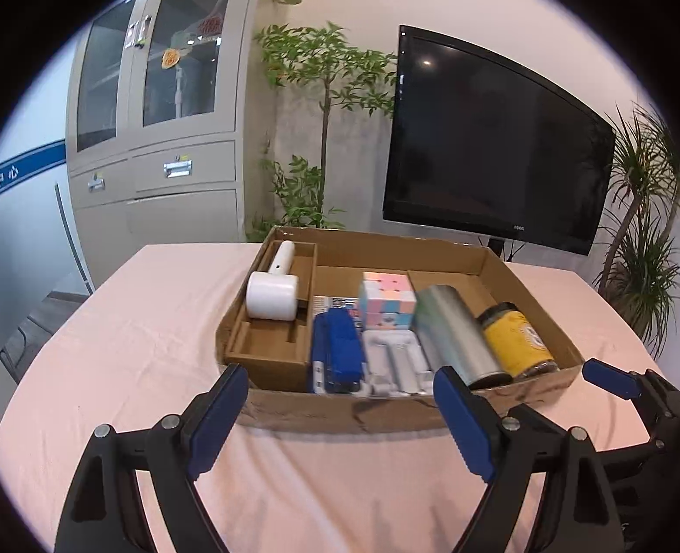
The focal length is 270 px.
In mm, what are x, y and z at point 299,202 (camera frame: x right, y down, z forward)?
(-152, -281, 974)

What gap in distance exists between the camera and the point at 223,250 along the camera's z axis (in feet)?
1.82

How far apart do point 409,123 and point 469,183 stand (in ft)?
0.90

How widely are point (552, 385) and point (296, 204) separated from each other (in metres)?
0.95

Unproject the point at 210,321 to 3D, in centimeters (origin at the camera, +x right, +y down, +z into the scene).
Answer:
(-19.2, 6.5, 36.0)

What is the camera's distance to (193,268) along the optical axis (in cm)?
48.5

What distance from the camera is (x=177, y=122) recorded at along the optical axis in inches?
21.54

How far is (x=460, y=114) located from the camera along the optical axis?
0.66 meters

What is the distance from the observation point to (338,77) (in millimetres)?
752

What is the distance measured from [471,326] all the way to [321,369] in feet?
0.54

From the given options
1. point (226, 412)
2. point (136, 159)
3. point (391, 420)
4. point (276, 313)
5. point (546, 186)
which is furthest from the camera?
point (546, 186)

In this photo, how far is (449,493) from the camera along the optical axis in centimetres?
17.3

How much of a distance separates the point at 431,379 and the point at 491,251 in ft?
1.20

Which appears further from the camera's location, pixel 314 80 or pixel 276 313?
pixel 314 80

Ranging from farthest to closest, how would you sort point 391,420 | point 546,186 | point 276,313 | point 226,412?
point 546,186 > point 276,313 > point 391,420 > point 226,412

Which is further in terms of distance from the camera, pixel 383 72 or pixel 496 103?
pixel 383 72

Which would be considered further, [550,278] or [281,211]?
[281,211]

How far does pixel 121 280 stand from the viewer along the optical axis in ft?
1.40

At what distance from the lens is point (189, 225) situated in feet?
2.33

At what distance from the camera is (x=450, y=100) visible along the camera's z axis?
2.114ft

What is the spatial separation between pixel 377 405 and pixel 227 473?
0.15 m

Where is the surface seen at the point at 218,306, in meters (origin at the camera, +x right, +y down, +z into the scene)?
(-0.192, 0.047, 0.390)

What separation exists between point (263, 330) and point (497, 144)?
2.904 ft
